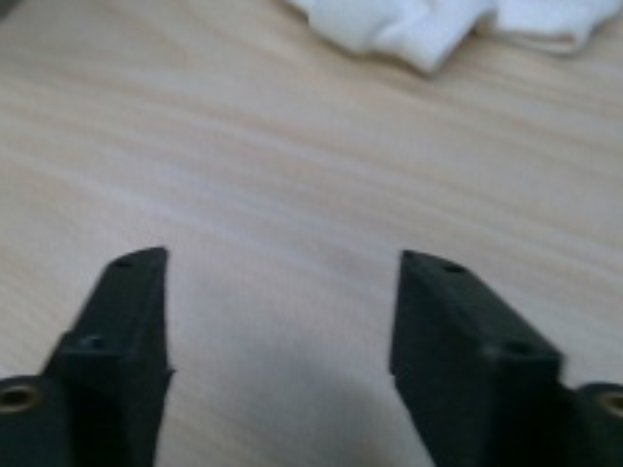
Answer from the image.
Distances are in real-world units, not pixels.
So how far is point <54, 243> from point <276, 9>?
0.10m.
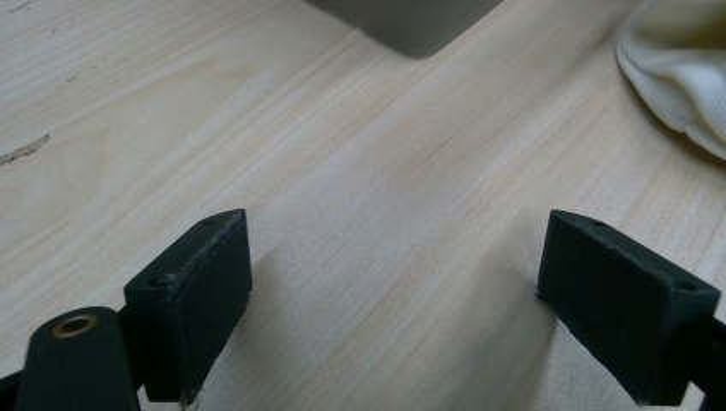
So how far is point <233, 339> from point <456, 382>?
0.06m.
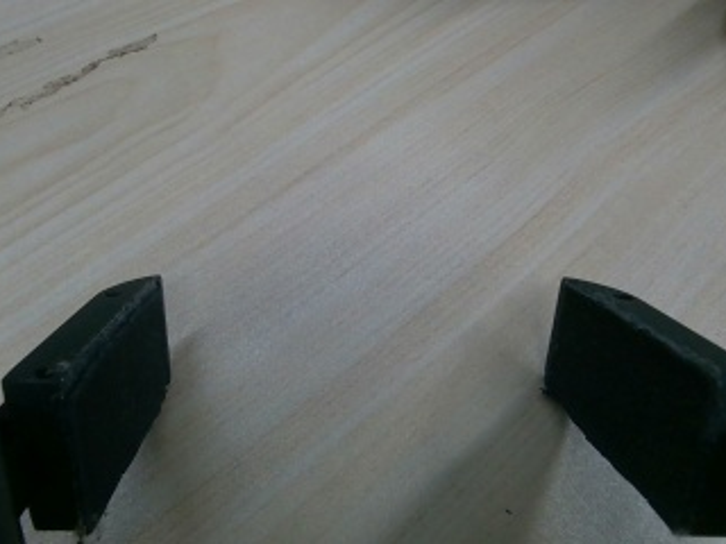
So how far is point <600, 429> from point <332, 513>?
0.05m.
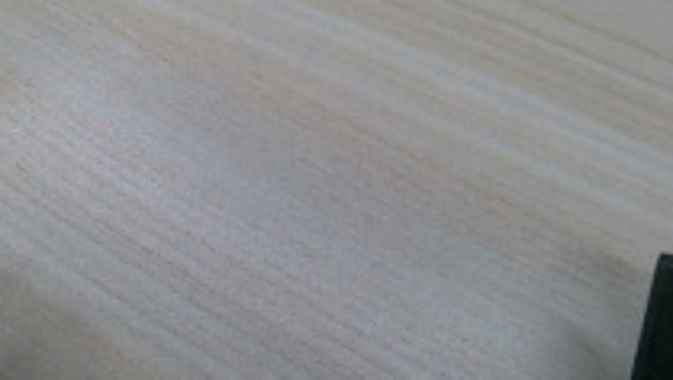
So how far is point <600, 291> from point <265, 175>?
0.05m.
